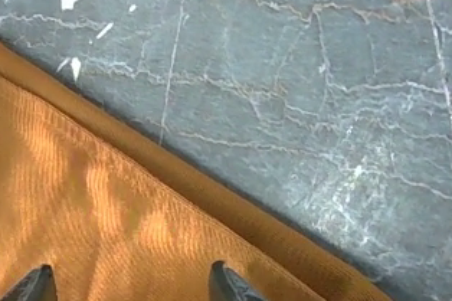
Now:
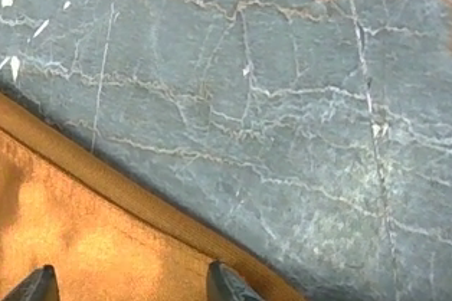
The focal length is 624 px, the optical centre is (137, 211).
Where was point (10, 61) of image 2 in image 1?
[71, 62]
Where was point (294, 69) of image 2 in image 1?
[371, 66]
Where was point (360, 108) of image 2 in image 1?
[438, 101]
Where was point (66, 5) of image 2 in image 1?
[132, 8]
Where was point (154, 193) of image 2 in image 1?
[227, 185]
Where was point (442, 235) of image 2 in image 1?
out of view
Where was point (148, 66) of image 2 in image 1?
[220, 65]
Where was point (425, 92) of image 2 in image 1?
out of view
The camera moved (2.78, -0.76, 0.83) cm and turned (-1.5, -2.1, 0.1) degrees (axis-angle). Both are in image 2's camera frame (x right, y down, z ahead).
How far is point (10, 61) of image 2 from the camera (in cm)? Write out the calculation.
Match in image 1: (71, 62)
Lens distortion: small
Without the rotation = (71, 62) rotated by (1.5, 2.1, -0.1) degrees = (93, 45)
Shift in x = 93 - 10 = 83 px
Pixels from centre = 93 - 137 = -44 px
Depth = (focal length * move right - pixels from centre * move ahead) / shift = (624 * 2.78 - (-44) * 0.83) / 83 = (1734.72 - (-36.52)) / 83 = 1771.24 / 83 = 21.3 cm
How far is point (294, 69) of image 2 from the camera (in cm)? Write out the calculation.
Match in image 1: (371, 66)
Lens distortion: small
Without the rotation = (371, 66) rotated by (1.5, 2.1, -0.1) degrees = (399, 46)
Shift in x = 399 - 294 = 105 px
Pixels from centre = 399 - 137 = 262 px
Depth = (focal length * move right - pixels from centre * move ahead) / shift = (624 * 2.78 - 262 * 0.83) / 105 = (1734.72 - 217.46) / 105 = 1517.26 / 105 = 14.5 cm
